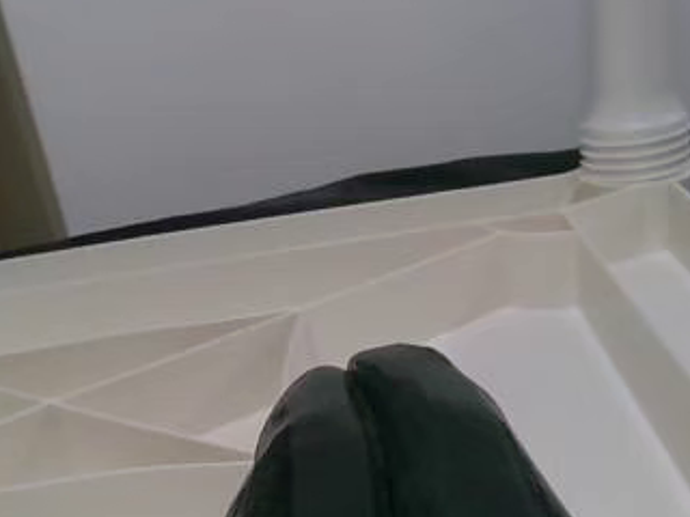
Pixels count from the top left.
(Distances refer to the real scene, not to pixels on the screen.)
Distance (point (199, 369), point (16, 440)) = 6.4 cm.
d(point (283, 343), point (182, 345)) = 3.6 cm.
point (408, 474)–point (251, 492) distance = 1.4 cm.
closer: point (408, 474) or point (16, 440) = Point (408, 474).
range offset point (199, 369) behind point (380, 507) = 22.8 cm.
